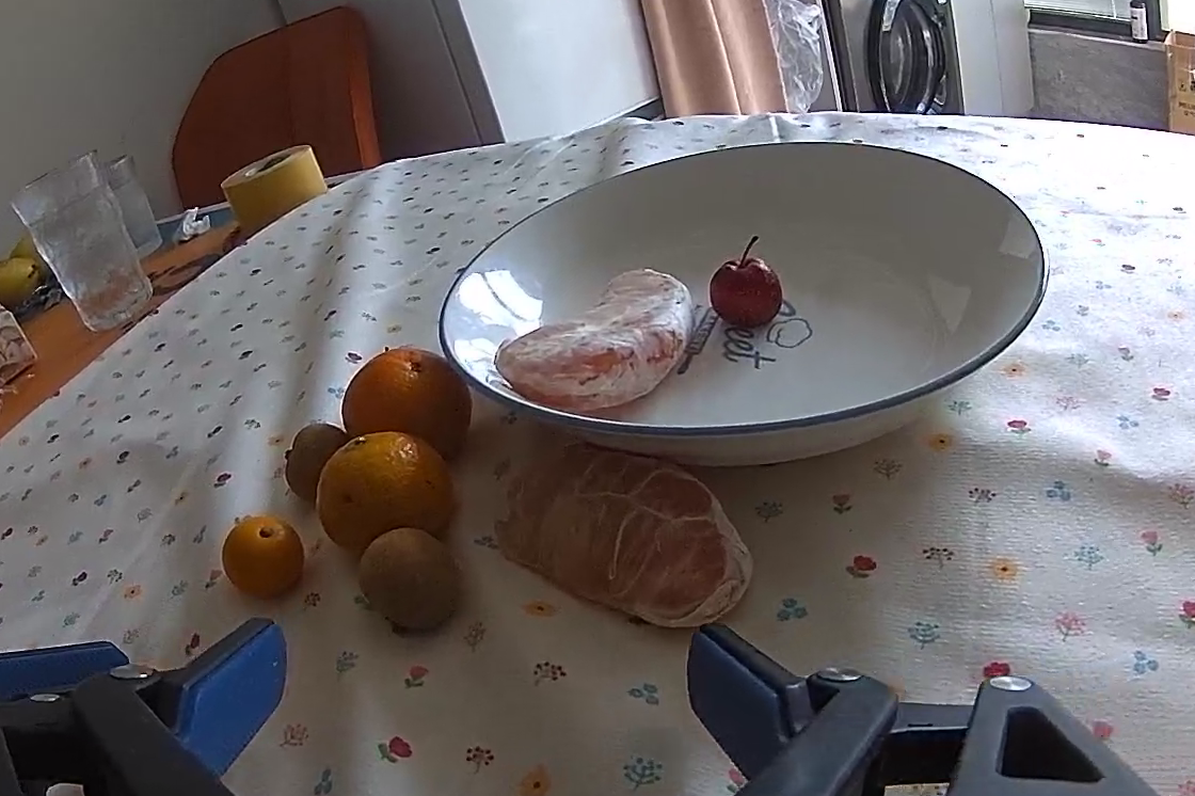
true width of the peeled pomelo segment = 0.039 metres.
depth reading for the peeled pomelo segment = 0.190 metres.
